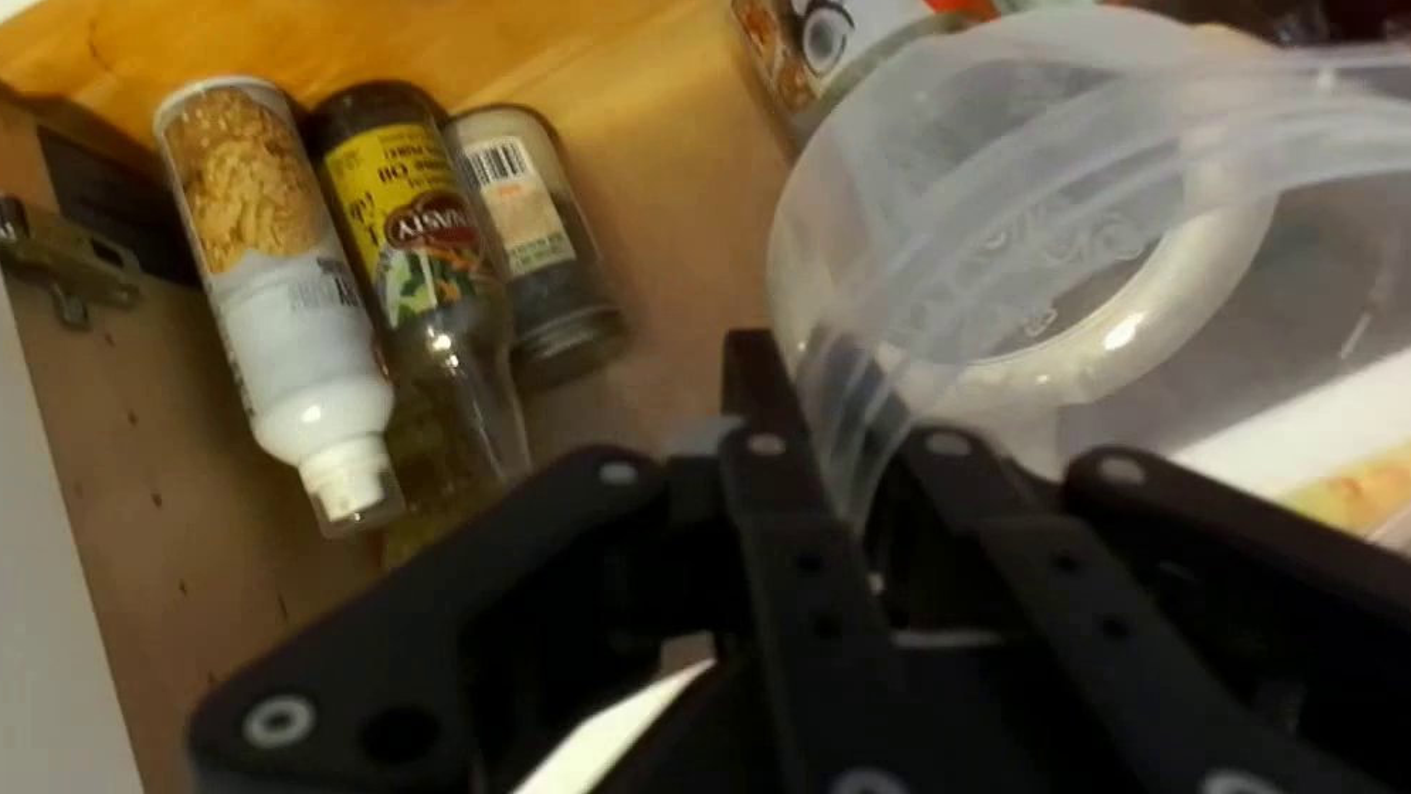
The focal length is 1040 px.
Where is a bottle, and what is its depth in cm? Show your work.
Position in the image: (292, 321)
Endpoints: (212, 80), (362, 528)
Span in the image = √((362 − 212)² + (528 − 80)²) = 472 px
True span ≈ 19.5 cm
Distance from the camera = focal length × true span ÷ span in the image = 1040 × 19.5 ÷ 472 = 43.0 cm
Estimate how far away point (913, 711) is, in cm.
7.7
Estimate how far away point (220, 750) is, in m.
0.08
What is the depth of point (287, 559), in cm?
42.2
